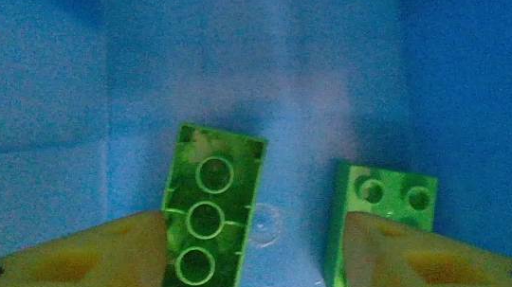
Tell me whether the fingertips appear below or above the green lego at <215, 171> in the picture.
Below.

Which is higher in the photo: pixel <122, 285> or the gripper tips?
The gripper tips.

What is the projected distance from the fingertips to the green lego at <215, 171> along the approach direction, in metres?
0.039 metres.

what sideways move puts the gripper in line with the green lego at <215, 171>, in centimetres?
Left: 1.4 centimetres.

